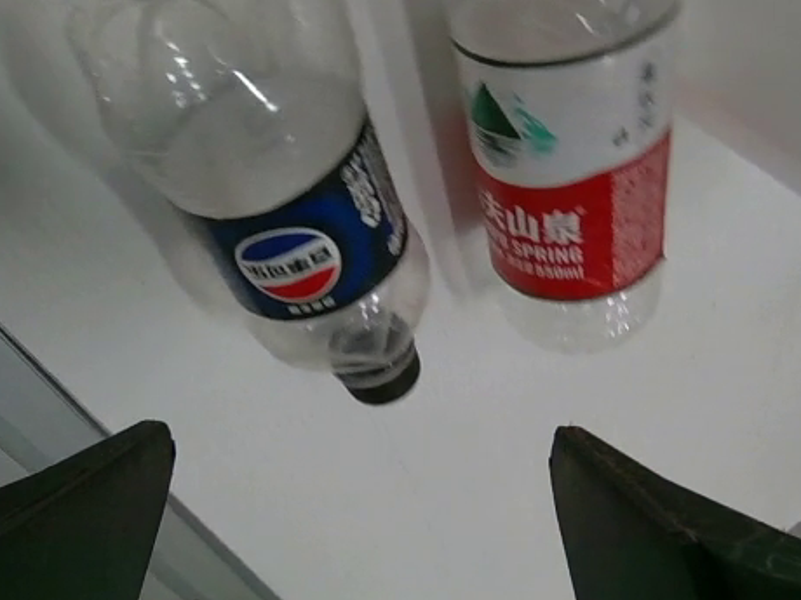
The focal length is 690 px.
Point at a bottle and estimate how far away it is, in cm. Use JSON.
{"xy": [563, 33], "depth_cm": 17.2}
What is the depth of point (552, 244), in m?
0.221
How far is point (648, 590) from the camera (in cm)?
9.3
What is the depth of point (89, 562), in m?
0.111
